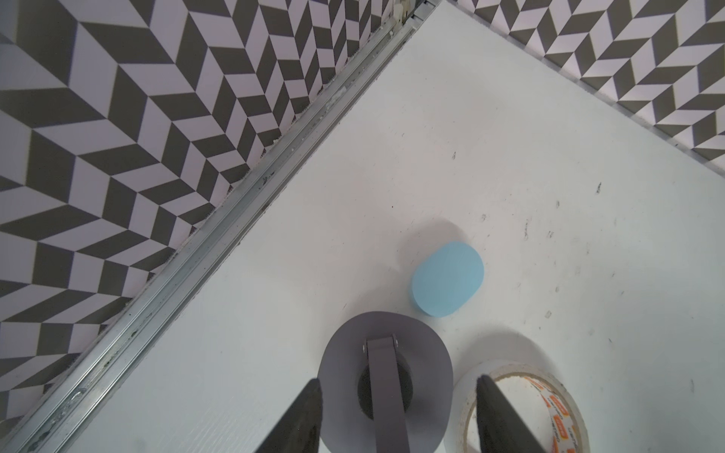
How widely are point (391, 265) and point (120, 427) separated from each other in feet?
0.682

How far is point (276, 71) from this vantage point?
22.9 centimetres

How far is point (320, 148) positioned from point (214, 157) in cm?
9.2

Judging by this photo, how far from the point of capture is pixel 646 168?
0.890ft

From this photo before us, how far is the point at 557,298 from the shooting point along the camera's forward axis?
22.1 centimetres

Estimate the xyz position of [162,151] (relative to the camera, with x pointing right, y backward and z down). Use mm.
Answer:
(-163, -181, -64)

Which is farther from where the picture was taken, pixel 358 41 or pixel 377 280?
pixel 358 41

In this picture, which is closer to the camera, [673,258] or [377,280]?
[377,280]

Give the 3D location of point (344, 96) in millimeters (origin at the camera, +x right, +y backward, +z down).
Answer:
(-50, -283, -158)

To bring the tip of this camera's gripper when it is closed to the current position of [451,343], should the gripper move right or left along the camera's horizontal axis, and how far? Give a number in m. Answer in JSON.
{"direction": "right", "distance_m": 0.048}

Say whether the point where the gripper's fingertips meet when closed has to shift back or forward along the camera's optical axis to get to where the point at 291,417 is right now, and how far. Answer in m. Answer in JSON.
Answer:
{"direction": "back", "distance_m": 0.023}

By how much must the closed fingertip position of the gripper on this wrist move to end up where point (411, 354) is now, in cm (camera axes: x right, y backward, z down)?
(1.4, -6.0, 1.0)

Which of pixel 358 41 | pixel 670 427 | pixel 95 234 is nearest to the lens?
pixel 95 234

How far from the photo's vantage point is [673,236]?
25.4cm

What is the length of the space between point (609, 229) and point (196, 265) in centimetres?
39.4

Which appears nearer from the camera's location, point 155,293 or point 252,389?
point 252,389

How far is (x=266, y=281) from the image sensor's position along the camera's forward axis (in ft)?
0.652

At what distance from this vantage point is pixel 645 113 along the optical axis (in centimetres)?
30.0

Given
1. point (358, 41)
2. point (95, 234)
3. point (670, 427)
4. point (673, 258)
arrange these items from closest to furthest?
1. point (95, 234)
2. point (670, 427)
3. point (673, 258)
4. point (358, 41)

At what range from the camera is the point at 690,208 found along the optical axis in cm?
26.5

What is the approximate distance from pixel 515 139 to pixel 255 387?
12.35 inches

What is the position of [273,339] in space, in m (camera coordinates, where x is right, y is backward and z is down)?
(-0.087, -0.188, 0.065)

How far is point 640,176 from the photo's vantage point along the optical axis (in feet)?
0.876

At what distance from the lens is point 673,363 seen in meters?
0.217

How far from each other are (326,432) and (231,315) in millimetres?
107

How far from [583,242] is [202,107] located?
0.339 m

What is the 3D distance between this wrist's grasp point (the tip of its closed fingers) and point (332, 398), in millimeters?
69
